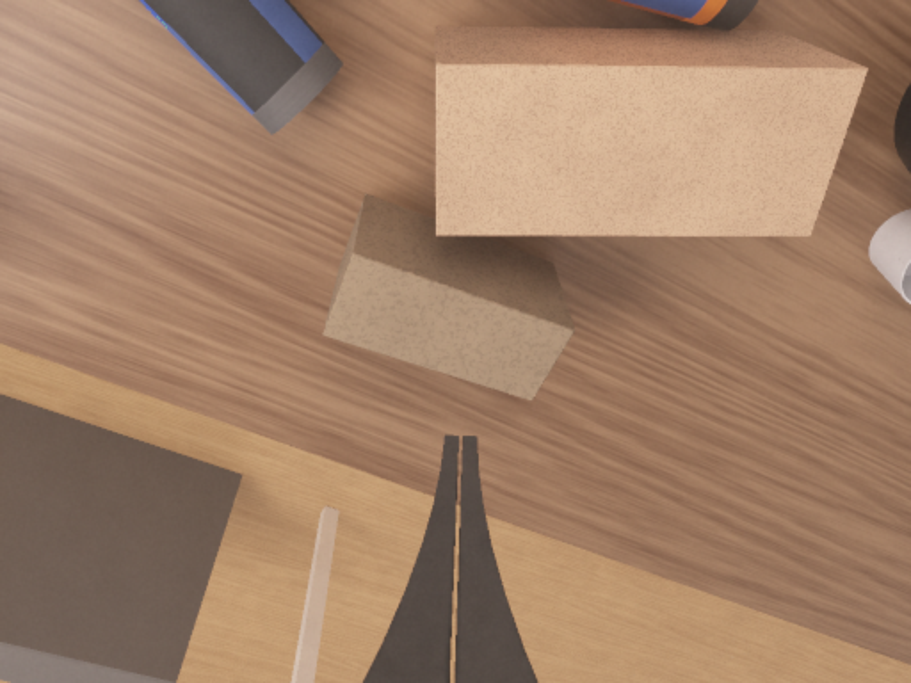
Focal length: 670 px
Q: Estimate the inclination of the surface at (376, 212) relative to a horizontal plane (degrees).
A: 90°.
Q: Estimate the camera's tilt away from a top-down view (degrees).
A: 34°.
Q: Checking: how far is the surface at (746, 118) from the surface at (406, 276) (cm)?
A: 19.4 cm.
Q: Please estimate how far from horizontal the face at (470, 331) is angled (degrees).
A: 0°.
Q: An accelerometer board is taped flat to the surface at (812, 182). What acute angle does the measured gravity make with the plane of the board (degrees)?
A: 90°.
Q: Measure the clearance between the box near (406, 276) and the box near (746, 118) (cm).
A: 3.3 cm.
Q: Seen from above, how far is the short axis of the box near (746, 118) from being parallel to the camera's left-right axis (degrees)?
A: 86°.
